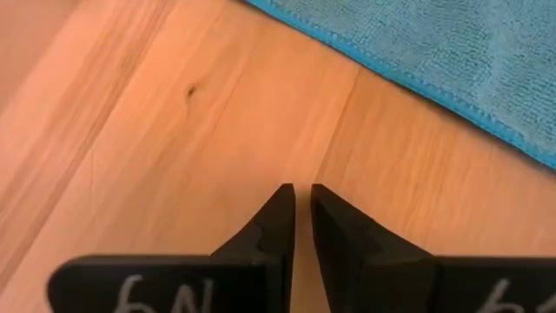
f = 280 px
closer to camera: pixel (180, 44) or pixel (416, 263)?
pixel (416, 263)
From this vantage point, how far off is pixel (202, 43), in m?
Pixel (202, 43) sits about 0.130 m away.
Between pixel (137, 229) and pixel (402, 76), what's the distance, in m?
Straight line: 0.125 m.
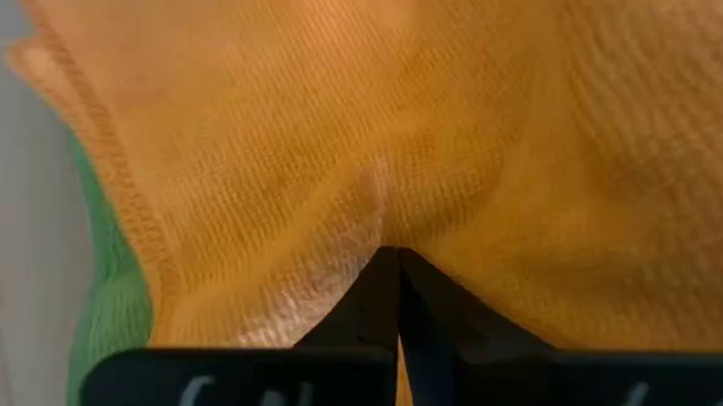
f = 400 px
closer to camera: pixel (264, 194) or pixel (444, 286)?
pixel (444, 286)
From this vantage point, how far off is pixel (394, 250), in m?
Pixel (394, 250) sits about 0.107 m away.
Between pixel (97, 227) and pixel (140, 237), what's the distance, in m?
Straight line: 0.031 m.
